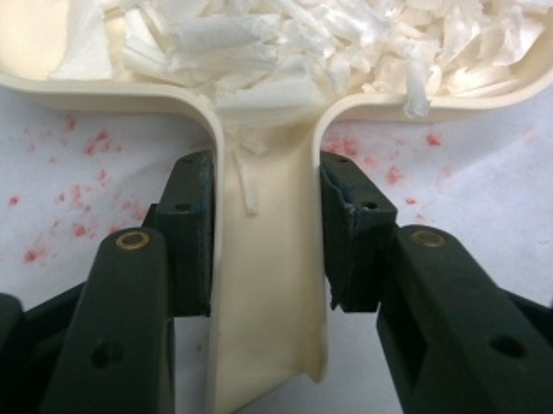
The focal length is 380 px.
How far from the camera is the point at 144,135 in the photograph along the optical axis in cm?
10.8

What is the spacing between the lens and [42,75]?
9.1 cm

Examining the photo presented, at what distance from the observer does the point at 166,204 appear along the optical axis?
0.070 meters

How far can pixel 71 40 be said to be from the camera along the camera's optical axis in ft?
0.295

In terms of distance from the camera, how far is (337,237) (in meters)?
0.079

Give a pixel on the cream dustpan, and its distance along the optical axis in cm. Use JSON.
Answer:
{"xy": [268, 285], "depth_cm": 9.4}

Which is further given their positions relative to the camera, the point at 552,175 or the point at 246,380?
the point at 552,175

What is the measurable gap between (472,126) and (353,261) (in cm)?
7.8

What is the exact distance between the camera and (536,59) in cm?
10.5

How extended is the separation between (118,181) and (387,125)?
84mm

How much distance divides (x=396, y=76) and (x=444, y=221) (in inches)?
1.92

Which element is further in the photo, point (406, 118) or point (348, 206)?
point (406, 118)

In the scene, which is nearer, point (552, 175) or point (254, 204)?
point (254, 204)

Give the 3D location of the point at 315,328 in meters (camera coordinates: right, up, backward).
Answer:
(0.009, -0.029, -0.089)

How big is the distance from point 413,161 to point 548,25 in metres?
0.047

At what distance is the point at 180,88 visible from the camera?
8.3cm

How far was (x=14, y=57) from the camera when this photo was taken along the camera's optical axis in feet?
0.295

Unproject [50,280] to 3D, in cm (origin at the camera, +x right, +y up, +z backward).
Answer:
(-6.4, -2.1, -10.0)
